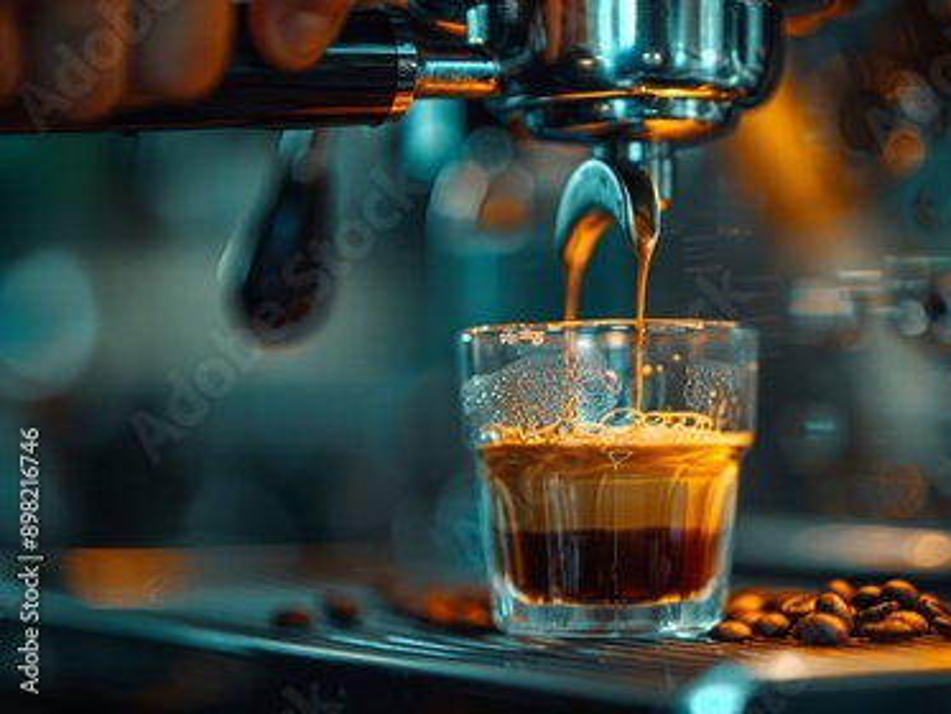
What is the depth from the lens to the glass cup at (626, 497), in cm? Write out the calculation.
Opposite edges: (608, 320), (608, 636)
Real size across the view ≈ 6.8 cm
Size in pixels = 636 − 320 = 316 px
Focal length ≈ 2880 px
Depth = focal length × real size / size in pixels = 2880 × 6.8 / 316 = 62.0 cm
